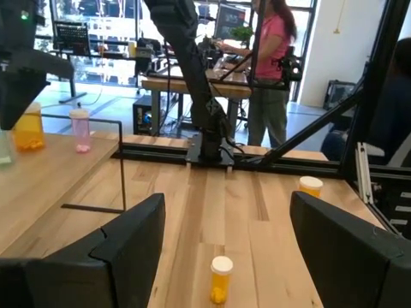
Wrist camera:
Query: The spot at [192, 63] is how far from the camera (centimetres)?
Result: 58.0 centimetres
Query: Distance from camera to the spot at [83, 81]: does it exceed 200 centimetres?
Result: yes
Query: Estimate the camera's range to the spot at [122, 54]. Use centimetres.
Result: 404.7 centimetres
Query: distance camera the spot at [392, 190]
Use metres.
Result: 0.750 metres
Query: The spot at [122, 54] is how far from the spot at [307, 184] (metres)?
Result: 4.051 metres
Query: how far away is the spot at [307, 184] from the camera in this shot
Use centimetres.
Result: 56.8 centimetres
